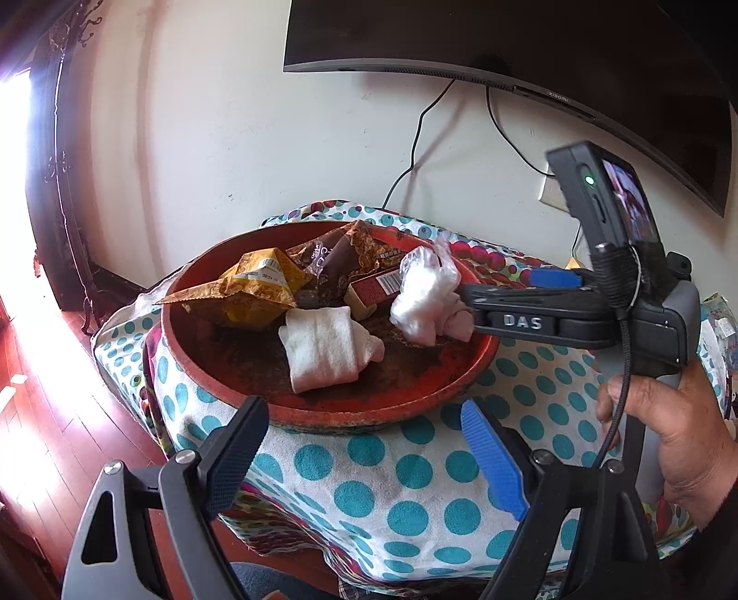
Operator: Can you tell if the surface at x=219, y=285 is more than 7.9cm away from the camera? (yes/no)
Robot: yes
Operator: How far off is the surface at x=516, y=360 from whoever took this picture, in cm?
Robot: 25.2cm
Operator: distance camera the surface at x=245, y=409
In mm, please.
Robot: 95mm
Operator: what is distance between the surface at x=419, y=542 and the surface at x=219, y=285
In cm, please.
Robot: 22.0cm
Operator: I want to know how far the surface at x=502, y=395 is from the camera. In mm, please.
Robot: 214mm
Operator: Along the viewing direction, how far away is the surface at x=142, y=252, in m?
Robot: 0.980m
